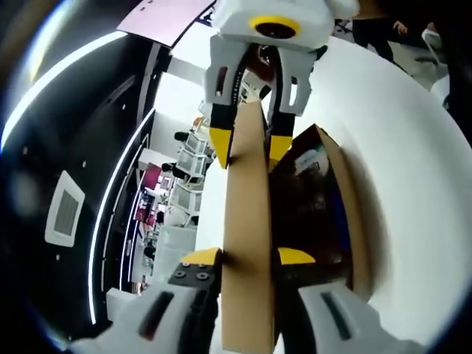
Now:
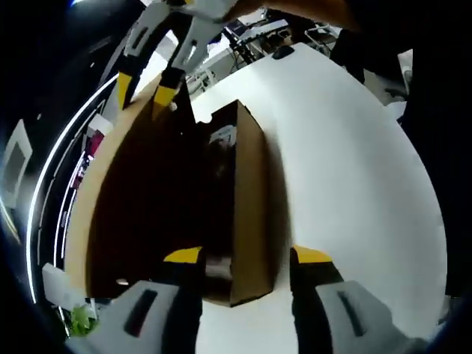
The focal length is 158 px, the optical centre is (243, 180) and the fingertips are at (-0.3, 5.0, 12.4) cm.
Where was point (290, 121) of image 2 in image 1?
[362, 129]
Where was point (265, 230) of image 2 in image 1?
[364, 242]
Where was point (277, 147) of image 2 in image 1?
[357, 159]
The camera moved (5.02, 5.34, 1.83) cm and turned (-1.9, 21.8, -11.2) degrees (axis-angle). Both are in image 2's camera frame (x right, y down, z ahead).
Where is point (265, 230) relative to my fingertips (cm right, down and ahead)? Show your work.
In image 1: (364, 242)
Lens distortion: too large to triangulate
Estimated depth ≈ 20.0 cm
Right of the camera ≈ 2.9 cm
Down from the camera ≈ 6.5 cm
From the fingertips = (right, down, depth) - fingertips = (2.9, 6.5, 20.0) - (-0.3, 5.0, 12.4) = (3.2, 1.5, 7.6) cm
Between the fingers? no
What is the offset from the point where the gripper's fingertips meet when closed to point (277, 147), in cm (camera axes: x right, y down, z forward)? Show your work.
In image 1: (357, 159)
Lens distortion: too large to triangulate
Estimated depth ≈ 27.4 cm
Right of the camera ≈ 6.1 cm
Down from the camera ≈ -6.0 cm
From the fingertips = (right, down, depth) - fingertips = (6.1, -6.0, 27.4) - (-0.3, 5.0, 12.4) = (6.4, -11.0, 15.0) cm
Between the fingers? no
